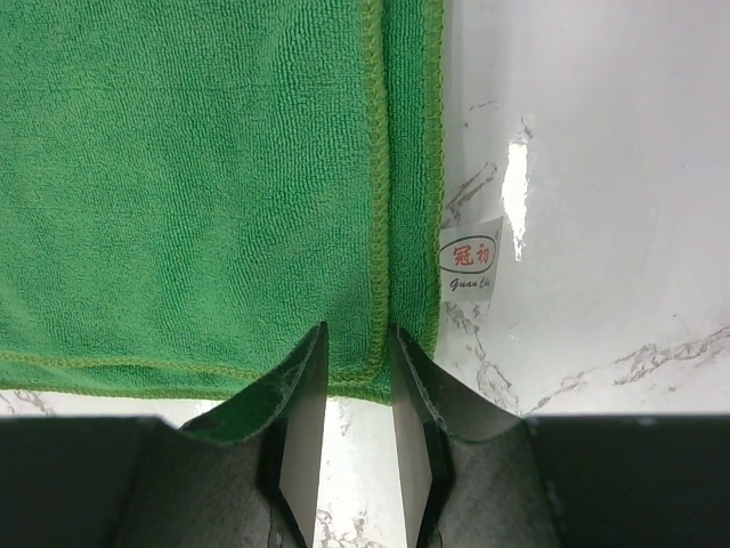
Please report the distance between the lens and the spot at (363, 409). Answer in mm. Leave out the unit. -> 177
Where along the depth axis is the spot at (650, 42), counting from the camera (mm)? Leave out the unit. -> 111
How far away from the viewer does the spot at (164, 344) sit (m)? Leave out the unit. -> 0.169
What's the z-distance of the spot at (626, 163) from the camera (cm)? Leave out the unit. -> 12.3
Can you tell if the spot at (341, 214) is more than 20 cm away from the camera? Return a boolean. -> false
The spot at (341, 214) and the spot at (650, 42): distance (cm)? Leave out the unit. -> 9.2
